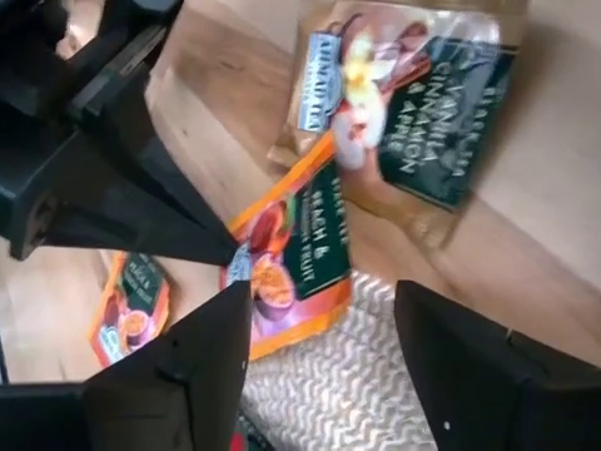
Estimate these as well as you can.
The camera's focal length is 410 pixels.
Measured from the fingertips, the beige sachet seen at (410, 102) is 63 millimetres away.
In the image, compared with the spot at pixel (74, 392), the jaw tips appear higher.
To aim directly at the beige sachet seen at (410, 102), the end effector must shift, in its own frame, up.
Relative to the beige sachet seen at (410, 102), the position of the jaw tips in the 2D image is lower.
